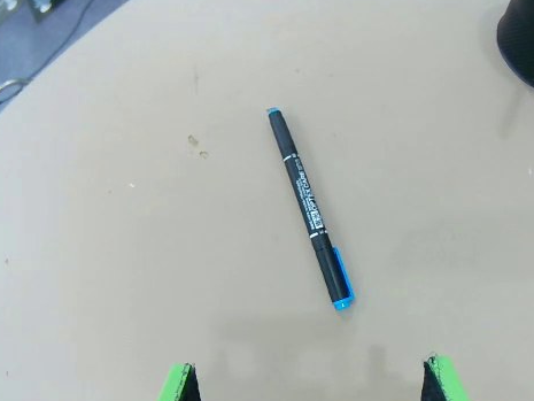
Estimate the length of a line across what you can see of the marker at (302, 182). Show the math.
Real span ≈ 13.2 cm
Endpoints: (277, 109), (346, 308)
Span in pixels = √((346 − 277)² + (308 − 109)²) = 211 px
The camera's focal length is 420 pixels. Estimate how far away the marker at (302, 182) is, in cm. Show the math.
Distance from the camera = focal length × real span / span in pixels = 420 × 13.2 / 211 = 26.3 cm
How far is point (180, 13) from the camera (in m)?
0.288
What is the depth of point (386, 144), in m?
0.252
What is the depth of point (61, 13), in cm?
142.0
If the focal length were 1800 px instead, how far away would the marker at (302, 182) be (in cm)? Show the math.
Distance from the camera = focal length × real span / span in pixels = 1800 × 13.2 / 211 = 112.6 cm
